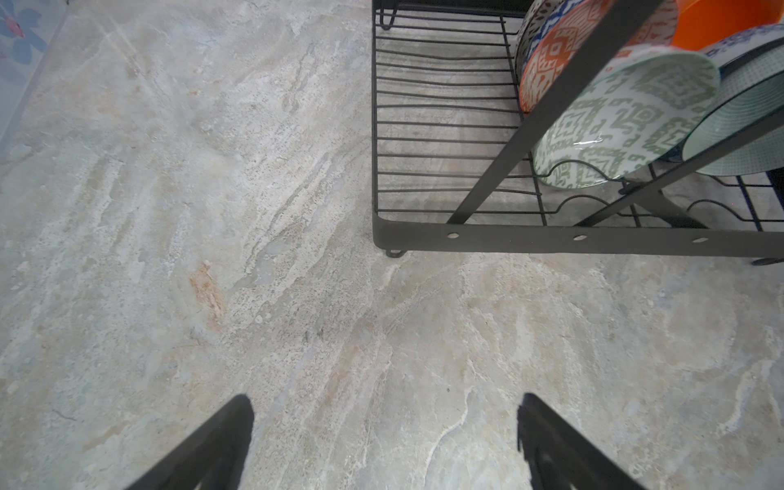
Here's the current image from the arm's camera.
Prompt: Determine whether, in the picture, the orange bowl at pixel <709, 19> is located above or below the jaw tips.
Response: Above

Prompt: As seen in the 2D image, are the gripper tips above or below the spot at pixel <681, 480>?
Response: Above

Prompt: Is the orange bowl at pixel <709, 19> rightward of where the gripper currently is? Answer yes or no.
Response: Yes

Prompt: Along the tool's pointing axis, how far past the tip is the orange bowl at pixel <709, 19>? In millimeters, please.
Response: About 272 millimeters

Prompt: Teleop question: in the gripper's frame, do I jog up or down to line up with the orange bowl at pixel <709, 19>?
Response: Up

